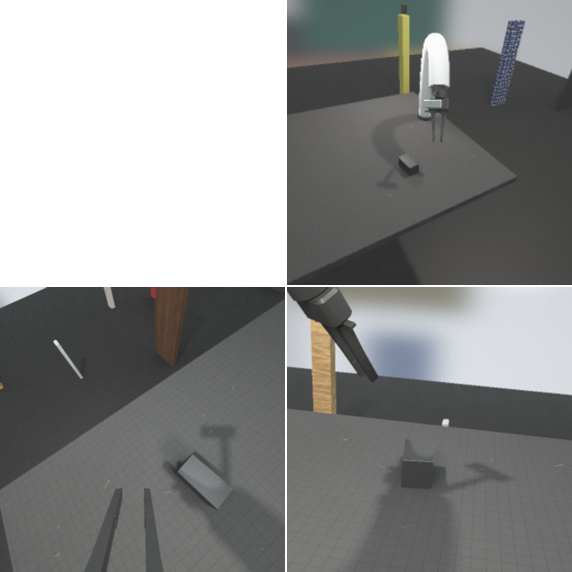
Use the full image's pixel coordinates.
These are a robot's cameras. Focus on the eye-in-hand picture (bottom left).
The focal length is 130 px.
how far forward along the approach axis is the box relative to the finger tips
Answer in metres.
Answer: 0.070 meters.
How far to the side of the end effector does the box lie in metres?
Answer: Right 0.113 meters.
